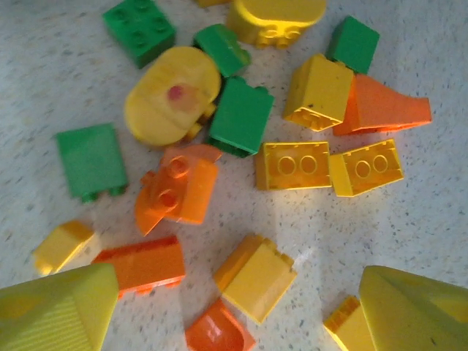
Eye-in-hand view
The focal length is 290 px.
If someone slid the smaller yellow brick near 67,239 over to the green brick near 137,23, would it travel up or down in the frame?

up

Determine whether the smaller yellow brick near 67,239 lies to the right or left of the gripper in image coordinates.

left

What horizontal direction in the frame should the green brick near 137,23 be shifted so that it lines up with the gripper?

right

